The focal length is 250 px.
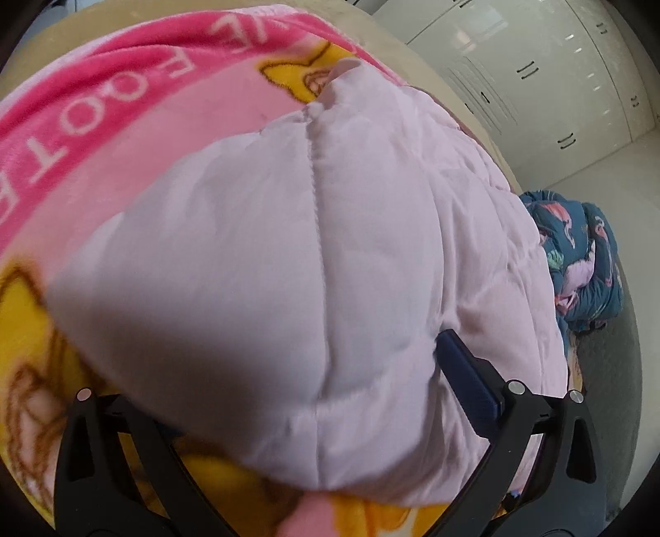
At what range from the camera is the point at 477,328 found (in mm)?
118

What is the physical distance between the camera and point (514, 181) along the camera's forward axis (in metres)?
1.09

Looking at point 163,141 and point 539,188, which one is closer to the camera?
point 163,141

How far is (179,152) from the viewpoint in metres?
0.12

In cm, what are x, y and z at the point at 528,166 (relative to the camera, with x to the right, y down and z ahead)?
(202.0, -97.9, 186.4)

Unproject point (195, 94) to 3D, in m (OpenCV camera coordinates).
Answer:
(-0.099, -0.123, 0.137)

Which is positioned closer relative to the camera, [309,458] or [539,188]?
[309,458]

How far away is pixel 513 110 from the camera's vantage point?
60.25 inches

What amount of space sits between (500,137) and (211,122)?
2.63 m

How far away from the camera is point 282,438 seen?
7.1cm

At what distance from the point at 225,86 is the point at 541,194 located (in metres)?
1.52

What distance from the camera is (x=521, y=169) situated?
75.96 inches

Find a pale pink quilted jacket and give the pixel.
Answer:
(330, 231)

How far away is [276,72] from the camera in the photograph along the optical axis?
0.632 feet

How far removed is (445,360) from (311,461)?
6.8 cm

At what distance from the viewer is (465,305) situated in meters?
0.12

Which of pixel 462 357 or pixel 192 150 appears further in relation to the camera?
pixel 192 150

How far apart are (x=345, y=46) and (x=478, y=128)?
1.01 metres

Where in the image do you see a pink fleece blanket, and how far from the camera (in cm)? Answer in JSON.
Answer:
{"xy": [136, 136], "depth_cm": 10.6}
